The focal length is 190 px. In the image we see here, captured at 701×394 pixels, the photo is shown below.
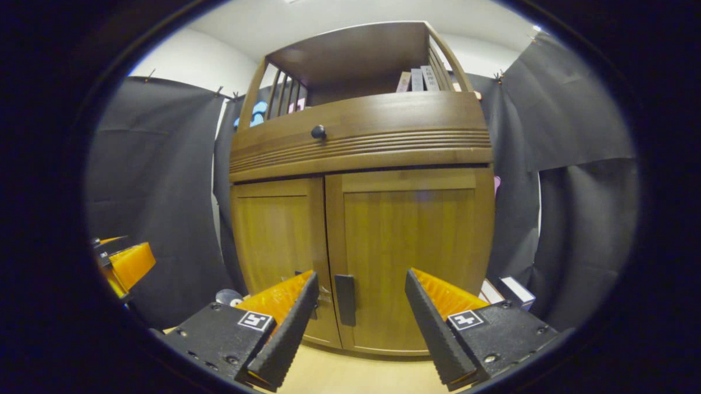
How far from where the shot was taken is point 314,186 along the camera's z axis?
1.031 ft

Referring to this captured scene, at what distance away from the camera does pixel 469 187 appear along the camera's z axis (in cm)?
23.5

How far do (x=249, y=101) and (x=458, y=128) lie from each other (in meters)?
0.56

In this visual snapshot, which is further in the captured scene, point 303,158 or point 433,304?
point 303,158

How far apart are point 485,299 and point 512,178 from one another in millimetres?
764

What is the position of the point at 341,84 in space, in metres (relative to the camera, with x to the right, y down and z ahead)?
(-0.047, -0.557, 0.678)

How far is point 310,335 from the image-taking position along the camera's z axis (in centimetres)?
36.2

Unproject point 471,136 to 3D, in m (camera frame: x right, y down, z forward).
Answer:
(0.185, -0.107, 0.229)

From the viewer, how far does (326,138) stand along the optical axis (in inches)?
12.04

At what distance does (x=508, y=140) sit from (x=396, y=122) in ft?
2.97

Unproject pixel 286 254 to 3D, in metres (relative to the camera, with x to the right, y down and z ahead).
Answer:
(-0.130, 0.129, 0.343)

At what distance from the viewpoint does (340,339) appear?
0.33m

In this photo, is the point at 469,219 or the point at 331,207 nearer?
the point at 469,219

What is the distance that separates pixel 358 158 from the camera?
0.28m

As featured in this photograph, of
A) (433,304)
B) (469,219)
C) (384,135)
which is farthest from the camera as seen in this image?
(384,135)

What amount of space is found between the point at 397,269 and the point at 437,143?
0.23 metres

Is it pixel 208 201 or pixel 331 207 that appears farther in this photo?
pixel 208 201

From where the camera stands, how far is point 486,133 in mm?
221

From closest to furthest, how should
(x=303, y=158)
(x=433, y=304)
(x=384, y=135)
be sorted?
(x=433, y=304) → (x=384, y=135) → (x=303, y=158)

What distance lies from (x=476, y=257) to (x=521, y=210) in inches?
31.85

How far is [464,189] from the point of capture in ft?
0.78

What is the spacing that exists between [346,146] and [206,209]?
3.278ft

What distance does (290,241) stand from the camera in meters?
0.34
